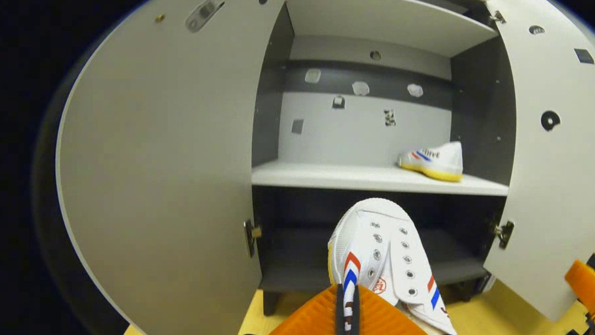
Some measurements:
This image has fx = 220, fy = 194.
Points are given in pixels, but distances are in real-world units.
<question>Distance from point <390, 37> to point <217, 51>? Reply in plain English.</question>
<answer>They're about 20.7 inches apart.</answer>
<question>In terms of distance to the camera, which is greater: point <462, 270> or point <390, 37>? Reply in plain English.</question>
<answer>Point <390, 37>, it's more distant.</answer>
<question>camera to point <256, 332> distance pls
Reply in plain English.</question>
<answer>The depth is 10.9 inches.</answer>
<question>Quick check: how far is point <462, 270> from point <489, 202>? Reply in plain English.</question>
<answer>Best guess: 6.7 inches.</answer>
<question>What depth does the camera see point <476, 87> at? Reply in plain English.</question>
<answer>Around 13.7 inches.</answer>
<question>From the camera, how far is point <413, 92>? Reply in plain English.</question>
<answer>Somewhere near 19.3 inches.</answer>
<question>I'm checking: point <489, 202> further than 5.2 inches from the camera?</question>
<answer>Yes.</answer>
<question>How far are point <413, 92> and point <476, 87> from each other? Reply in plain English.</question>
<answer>Looks like 7.2 inches.</answer>
